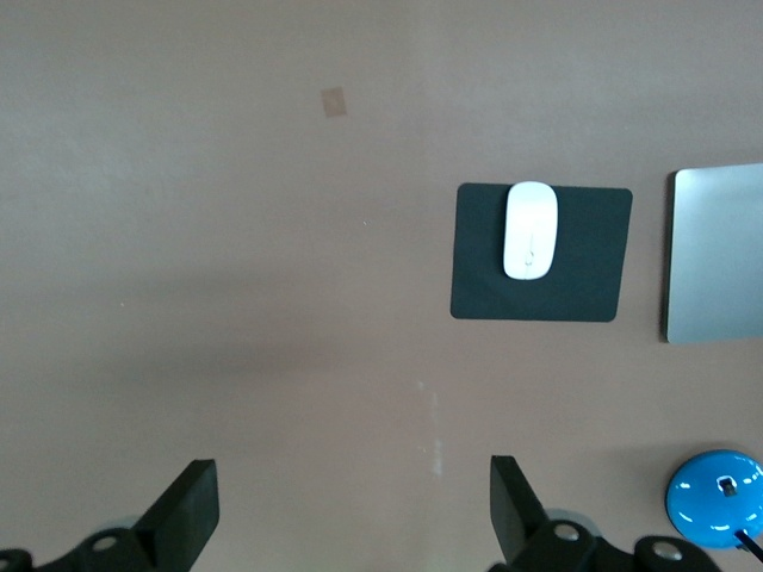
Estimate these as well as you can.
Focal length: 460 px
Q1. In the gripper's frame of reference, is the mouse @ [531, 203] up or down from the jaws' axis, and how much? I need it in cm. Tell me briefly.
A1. Move 13.0 cm up.

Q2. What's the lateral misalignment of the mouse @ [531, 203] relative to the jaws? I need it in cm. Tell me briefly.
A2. Roughly 17.5 cm to the right.

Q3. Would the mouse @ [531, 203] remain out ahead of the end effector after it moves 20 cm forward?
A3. yep

